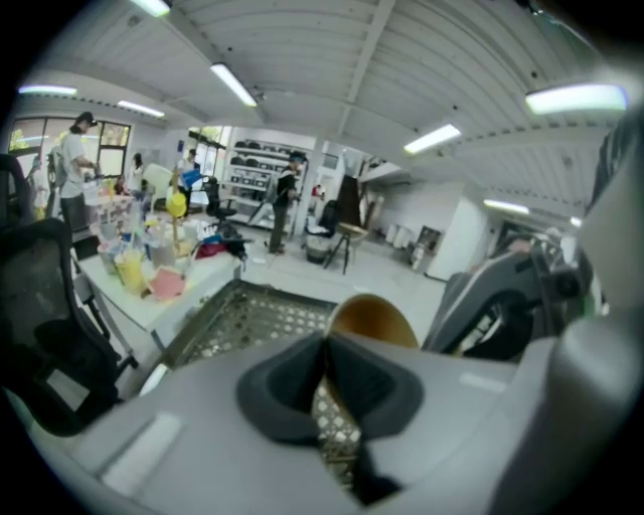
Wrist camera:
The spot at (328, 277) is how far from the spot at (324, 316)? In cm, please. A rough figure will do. 157 cm
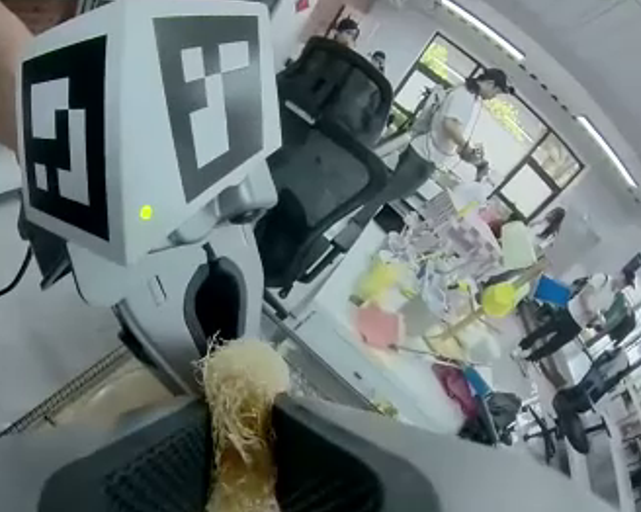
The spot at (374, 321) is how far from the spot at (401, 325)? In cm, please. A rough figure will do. 9 cm
